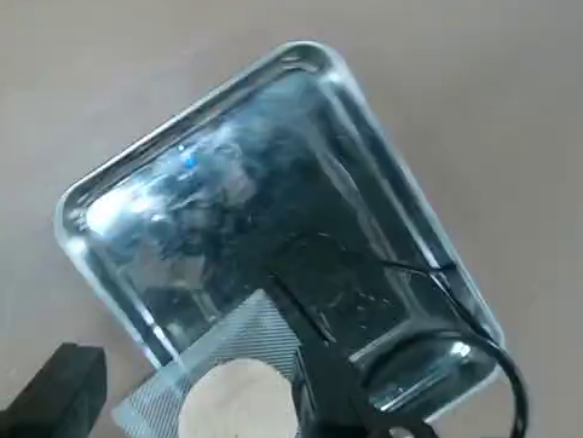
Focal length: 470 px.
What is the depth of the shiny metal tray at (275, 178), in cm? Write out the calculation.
Actual size ~ 20.5 cm
Opposite edges: (140, 344), (414, 180)
Size in the image = sqrt((414 - 140)**2 + (344 - 180)**2) = 319 px
Depth = focal length * actual size / size in the image = 470 * 20.5 / 319 = 30.2 cm
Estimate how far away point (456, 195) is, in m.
0.32
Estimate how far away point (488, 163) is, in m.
0.32
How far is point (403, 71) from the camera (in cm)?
31.1
